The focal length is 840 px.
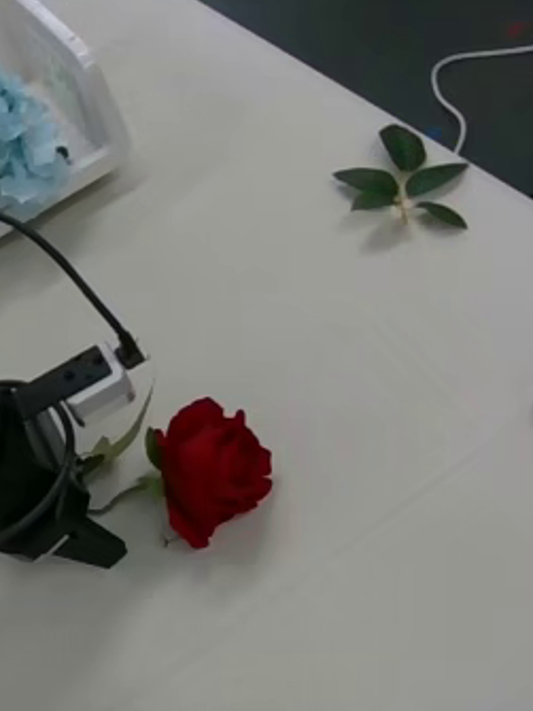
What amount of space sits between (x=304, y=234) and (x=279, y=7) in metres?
1.922

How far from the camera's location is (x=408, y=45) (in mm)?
2185

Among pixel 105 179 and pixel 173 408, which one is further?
pixel 105 179

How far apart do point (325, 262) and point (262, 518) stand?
0.781ft

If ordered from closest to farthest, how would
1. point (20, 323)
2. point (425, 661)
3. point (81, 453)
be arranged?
point (425, 661)
point (81, 453)
point (20, 323)

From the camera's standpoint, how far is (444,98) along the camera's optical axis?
2.022m

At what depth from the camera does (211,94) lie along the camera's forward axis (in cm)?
88.9

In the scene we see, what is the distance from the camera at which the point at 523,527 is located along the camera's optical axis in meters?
0.521

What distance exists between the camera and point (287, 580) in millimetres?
528

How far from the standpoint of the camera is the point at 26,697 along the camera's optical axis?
1.671 ft

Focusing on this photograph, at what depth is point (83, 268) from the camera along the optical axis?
30.00 inches

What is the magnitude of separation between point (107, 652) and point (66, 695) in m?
0.037

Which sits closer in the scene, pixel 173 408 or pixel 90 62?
pixel 173 408

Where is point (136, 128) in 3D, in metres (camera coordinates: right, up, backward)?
(-0.136, 0.235, -0.881)

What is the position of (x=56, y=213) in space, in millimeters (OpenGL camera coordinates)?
(-208, 140, -822)

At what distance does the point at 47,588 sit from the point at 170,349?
218 mm

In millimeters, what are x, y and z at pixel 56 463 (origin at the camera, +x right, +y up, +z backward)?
(-130, -67, -506)

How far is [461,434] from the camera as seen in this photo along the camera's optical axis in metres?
0.573

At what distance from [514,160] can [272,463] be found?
1445mm

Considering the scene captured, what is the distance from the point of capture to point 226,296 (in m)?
0.700

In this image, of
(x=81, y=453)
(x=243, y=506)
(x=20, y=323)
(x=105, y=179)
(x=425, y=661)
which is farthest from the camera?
(x=105, y=179)

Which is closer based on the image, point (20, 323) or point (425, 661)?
point (425, 661)

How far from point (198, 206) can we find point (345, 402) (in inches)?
10.62
